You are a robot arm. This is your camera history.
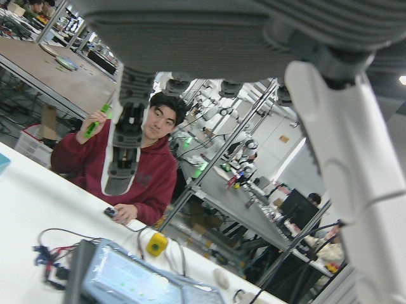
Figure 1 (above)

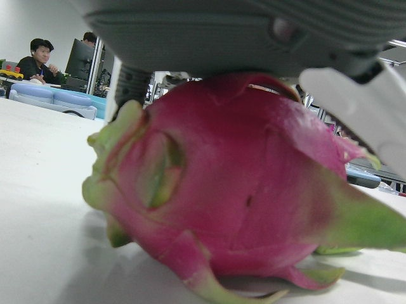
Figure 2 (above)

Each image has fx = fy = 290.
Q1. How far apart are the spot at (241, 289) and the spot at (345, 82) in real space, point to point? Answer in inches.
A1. 4.3 inches

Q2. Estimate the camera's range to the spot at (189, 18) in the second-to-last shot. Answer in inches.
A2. 3.0 inches

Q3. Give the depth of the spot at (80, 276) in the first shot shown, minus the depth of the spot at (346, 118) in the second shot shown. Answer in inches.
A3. 21.5 inches

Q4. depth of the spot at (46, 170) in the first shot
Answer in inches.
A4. 39.1 inches

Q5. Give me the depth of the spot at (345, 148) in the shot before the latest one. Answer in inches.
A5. 2.9 inches

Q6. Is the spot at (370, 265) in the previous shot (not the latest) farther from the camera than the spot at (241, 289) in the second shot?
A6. no

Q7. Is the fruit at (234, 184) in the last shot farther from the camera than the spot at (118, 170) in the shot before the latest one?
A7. no

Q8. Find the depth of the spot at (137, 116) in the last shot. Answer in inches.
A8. 4.5 inches

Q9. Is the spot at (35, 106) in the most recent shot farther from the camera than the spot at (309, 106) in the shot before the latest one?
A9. yes

